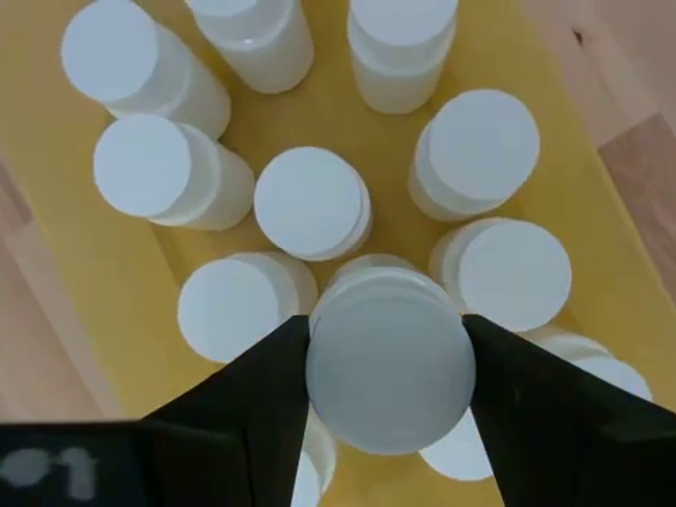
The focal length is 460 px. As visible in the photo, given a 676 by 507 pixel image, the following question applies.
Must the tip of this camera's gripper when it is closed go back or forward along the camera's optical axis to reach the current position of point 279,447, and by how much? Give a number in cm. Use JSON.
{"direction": "back", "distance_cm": 3.3}

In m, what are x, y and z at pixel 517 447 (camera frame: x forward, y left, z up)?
(0.077, -0.031, -0.033)

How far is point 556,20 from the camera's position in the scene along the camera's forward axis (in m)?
0.209

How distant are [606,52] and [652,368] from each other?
14.8cm

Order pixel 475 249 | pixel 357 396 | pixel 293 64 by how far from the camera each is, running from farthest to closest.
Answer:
pixel 293 64 → pixel 475 249 → pixel 357 396

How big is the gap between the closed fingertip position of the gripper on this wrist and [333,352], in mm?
22

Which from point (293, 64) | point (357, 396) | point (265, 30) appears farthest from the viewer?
point (293, 64)

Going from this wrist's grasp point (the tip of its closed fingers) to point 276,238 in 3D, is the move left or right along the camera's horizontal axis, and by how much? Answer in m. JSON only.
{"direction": "left", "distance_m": 0.033}

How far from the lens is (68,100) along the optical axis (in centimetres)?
23.4

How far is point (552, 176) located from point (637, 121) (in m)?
0.046

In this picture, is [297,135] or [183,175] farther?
[297,135]

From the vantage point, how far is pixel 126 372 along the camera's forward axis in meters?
0.232

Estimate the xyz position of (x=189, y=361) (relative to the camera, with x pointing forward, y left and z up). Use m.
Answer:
(0.229, 0.074, -0.054)

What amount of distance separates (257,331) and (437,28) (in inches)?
4.50

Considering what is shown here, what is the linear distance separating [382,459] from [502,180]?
147 millimetres

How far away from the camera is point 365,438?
92mm

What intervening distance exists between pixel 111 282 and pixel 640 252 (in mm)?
256

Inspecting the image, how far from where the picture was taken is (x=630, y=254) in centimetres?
20.6

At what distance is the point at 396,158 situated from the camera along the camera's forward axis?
0.217m

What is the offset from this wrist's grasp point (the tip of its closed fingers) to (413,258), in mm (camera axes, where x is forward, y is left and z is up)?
(107, -23, 18)

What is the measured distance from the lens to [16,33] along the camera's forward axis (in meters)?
0.238

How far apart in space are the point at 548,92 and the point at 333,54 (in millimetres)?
103

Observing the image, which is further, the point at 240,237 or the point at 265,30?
the point at 240,237

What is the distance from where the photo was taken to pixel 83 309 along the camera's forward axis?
235 millimetres

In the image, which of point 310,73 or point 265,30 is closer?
point 265,30

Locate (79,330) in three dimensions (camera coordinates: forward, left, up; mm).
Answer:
(235, 132, -39)

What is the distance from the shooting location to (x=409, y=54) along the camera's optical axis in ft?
0.499
